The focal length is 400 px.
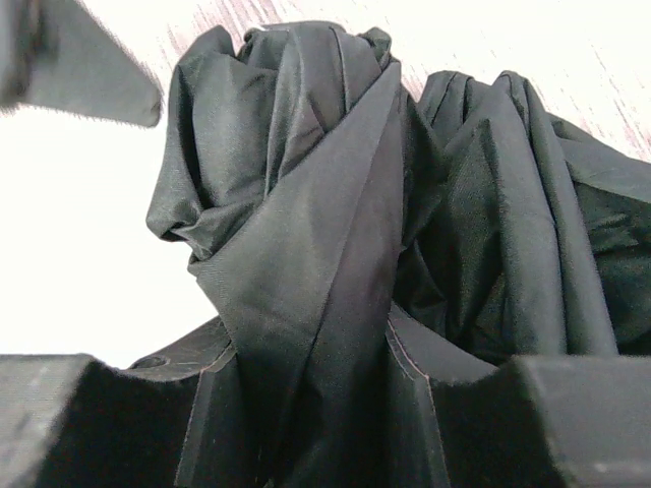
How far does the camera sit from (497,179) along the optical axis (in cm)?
12.3

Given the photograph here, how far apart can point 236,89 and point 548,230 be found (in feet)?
0.32

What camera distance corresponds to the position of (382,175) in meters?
0.08

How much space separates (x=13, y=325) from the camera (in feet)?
0.72

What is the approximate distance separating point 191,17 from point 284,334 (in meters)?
0.18

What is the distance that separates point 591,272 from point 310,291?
0.09 meters

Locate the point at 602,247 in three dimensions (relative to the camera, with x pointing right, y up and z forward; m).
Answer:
(0.086, -0.001, 0.123)

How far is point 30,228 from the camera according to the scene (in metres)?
0.21

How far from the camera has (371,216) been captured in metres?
0.08

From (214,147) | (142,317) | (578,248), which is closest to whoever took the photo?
(214,147)

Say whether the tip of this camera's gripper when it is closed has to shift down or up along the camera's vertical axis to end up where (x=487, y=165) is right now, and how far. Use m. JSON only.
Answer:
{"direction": "up", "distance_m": 0.043}

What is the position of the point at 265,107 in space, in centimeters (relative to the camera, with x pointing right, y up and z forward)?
(-1.5, 3.3, 9.6)

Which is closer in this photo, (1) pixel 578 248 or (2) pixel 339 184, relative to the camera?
(2) pixel 339 184

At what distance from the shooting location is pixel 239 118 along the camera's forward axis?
0.10 meters

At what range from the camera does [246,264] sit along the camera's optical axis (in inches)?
3.03

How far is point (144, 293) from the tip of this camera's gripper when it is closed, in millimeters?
104

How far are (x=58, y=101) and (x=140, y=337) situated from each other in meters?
0.12

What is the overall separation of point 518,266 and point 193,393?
3.74 inches

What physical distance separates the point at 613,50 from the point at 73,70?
0.19 m

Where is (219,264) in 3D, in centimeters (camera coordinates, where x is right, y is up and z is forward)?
(-2.1, -0.4, 7.9)

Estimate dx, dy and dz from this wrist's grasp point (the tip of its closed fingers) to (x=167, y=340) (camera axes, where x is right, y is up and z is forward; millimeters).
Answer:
(-78, -31, 51)

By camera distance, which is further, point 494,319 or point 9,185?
point 9,185

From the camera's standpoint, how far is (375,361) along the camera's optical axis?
0.280 ft

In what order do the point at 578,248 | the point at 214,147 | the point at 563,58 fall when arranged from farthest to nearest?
the point at 563,58 > the point at 578,248 > the point at 214,147

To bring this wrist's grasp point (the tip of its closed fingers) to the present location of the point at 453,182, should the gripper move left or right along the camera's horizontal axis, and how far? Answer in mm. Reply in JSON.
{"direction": "right", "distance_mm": 43}

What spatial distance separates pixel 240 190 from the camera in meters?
0.09

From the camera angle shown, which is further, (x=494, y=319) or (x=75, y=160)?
(x=75, y=160)
